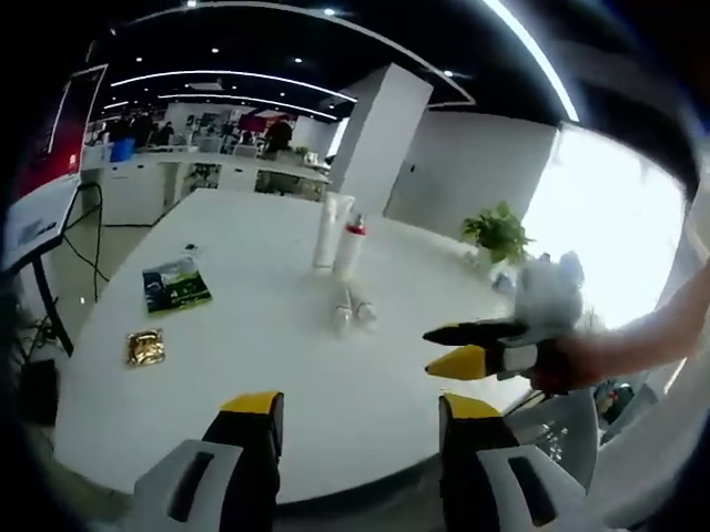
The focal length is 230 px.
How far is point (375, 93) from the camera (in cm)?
206.1
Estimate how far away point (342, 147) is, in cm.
262.2
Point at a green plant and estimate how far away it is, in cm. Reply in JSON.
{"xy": [496, 229], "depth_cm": 96.1}
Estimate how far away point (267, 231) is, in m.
0.642
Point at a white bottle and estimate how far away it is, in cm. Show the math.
Position in the image: (353, 235)
Endpoints: (340, 280), (359, 213)
Size in pixels = sqrt((359 - 340)**2 + (280 - 213)**2) = 70 px
Real size ~ 14.9 cm
Distance = focal length * real size / size in pixels = 230 * 14.9 / 70 = 49.0 cm
